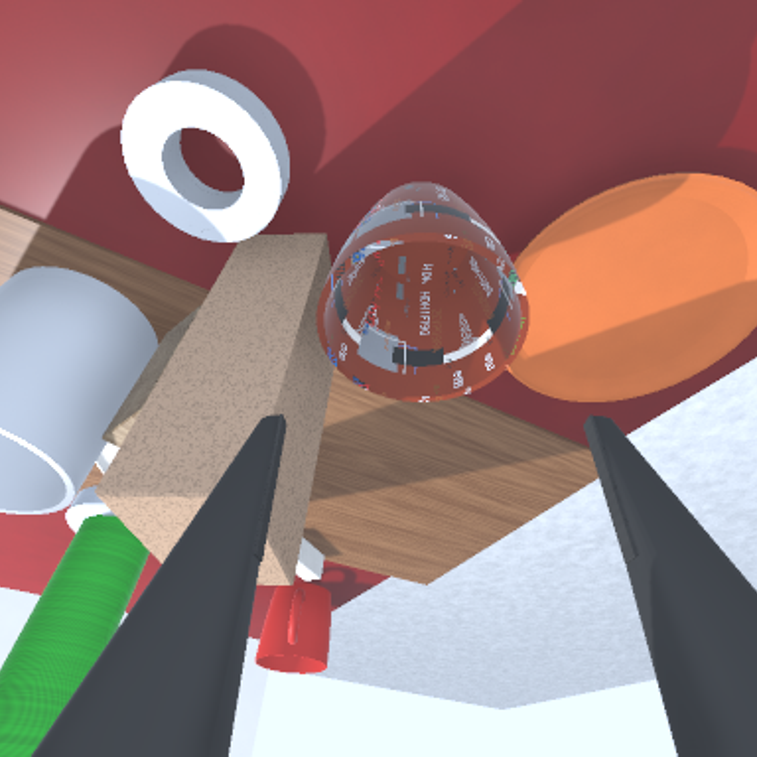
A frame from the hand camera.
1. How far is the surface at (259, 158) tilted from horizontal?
0°
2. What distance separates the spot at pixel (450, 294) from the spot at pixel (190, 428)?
5.3 inches
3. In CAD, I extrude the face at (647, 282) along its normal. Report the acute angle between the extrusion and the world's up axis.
0°
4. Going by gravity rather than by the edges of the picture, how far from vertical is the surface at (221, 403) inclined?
0°
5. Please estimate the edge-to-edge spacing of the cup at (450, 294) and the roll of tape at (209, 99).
1.3 inches
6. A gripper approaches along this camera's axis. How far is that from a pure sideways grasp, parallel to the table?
45°
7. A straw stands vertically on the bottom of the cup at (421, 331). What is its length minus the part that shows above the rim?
2.7 inches
